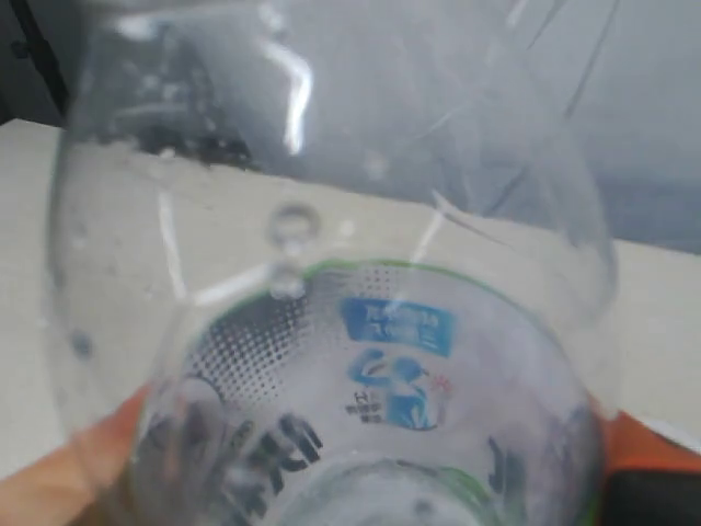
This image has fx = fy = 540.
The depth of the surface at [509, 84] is 39 cm.
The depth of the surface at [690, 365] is 29 cm.
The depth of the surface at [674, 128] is 37 cm.
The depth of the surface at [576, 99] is 39 cm.
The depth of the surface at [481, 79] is 38 cm.
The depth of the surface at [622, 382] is 29 cm.
